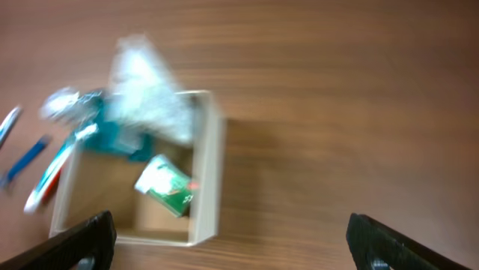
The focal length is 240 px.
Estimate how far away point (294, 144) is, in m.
0.375
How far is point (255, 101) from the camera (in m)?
0.406
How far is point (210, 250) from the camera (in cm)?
35.4
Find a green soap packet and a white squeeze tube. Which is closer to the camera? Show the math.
Green soap packet: at (162, 183), depth: about 36.4 cm
White squeeze tube: at (148, 108), depth: about 23.1 cm
Depths: 23.1 < 36.4
Answer: white squeeze tube
